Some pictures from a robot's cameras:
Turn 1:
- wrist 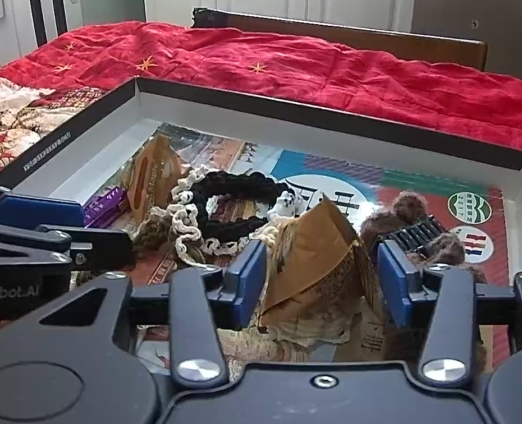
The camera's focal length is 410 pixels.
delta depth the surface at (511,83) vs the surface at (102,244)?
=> 20.4cm
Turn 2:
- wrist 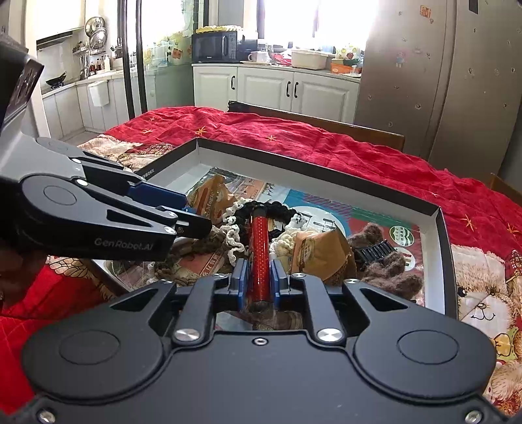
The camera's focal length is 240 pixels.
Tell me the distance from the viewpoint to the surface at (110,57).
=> 253.4cm
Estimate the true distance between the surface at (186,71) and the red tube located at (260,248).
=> 222.1cm
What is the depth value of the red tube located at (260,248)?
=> 14.4cm
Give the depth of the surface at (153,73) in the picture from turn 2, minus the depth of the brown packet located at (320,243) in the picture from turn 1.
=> 149.1cm
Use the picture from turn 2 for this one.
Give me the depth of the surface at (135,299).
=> 7.2cm
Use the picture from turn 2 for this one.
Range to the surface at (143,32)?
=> 128.1cm
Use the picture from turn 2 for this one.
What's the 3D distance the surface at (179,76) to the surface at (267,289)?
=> 220.2cm
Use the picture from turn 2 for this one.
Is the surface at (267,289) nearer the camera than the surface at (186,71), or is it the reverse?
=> the surface at (267,289)
